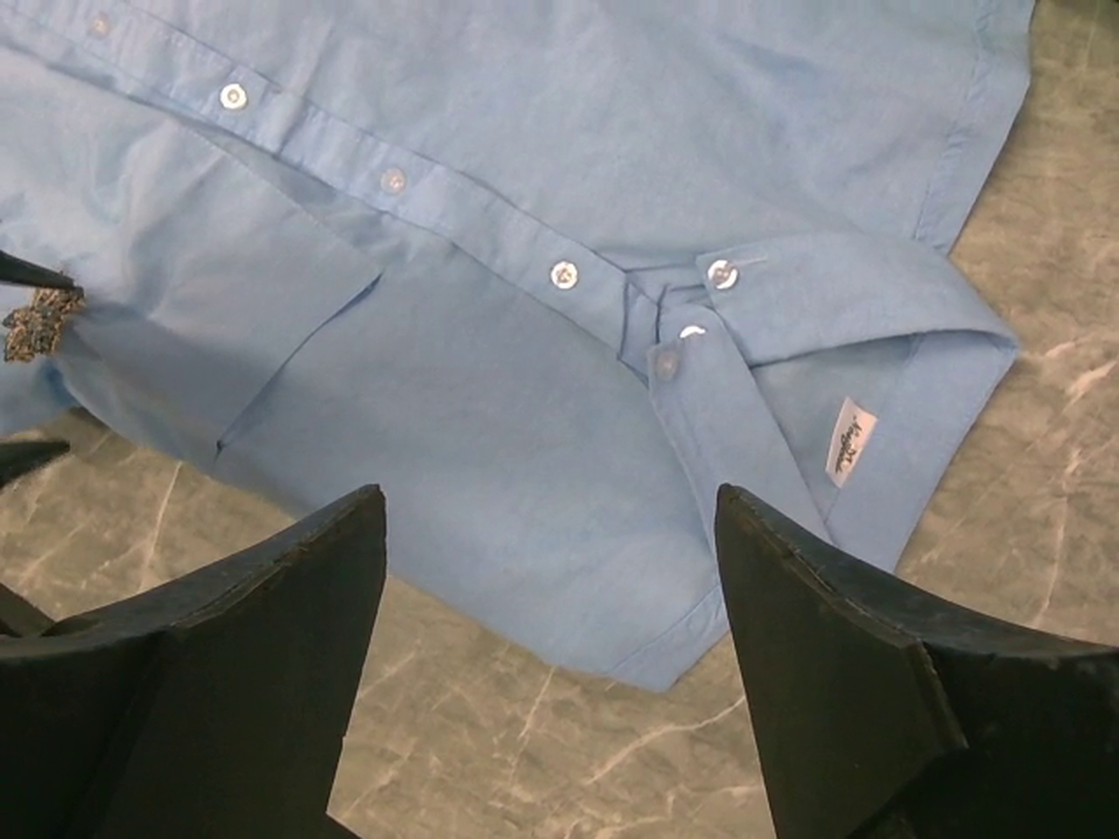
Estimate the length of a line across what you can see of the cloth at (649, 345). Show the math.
Real size ~ 36.4 cm
Edge pixels: (62, 345), (1014, 345)
Size in pixels = 1014 - 62 = 952 px
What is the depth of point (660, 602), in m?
0.282
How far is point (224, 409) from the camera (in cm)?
26.6
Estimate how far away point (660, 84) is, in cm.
29.3
